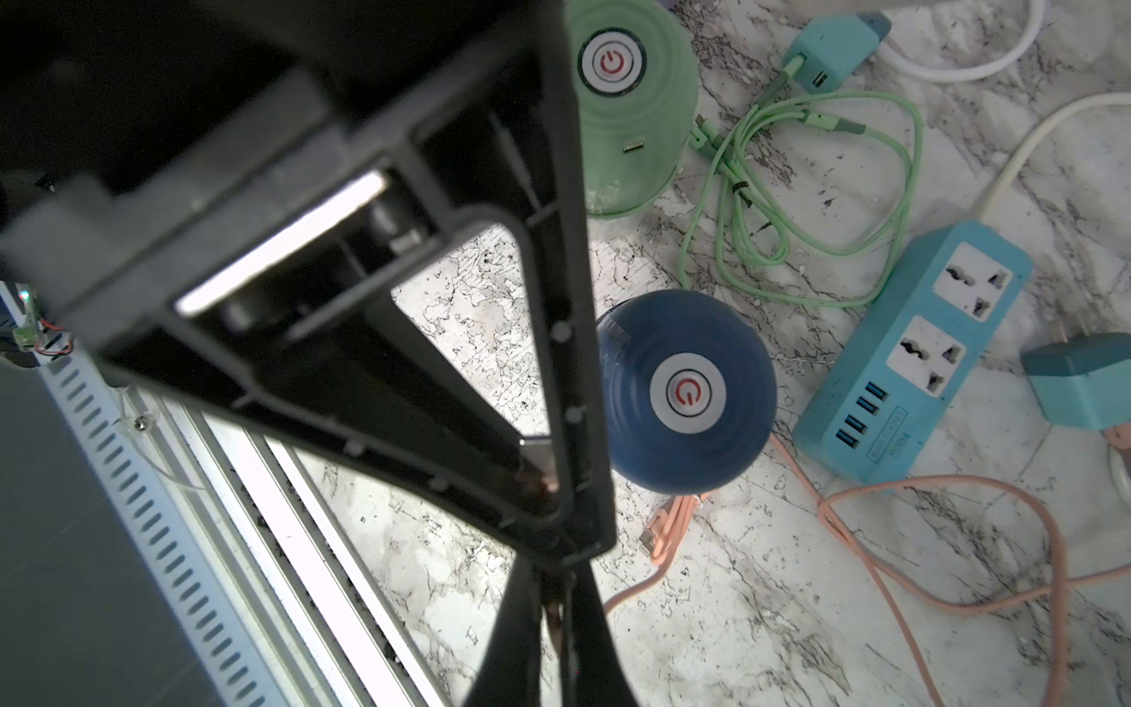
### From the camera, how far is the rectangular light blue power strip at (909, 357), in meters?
I'd estimate 0.23 meters.

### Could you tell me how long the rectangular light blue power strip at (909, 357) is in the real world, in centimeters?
It's about 16 centimeters long.

